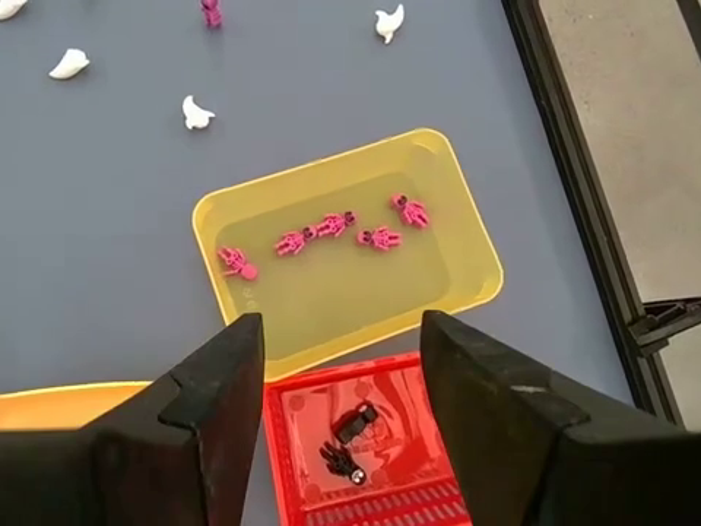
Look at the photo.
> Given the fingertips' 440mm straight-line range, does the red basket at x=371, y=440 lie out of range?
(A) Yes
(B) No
B
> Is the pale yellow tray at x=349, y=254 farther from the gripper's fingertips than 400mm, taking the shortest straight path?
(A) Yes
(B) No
B
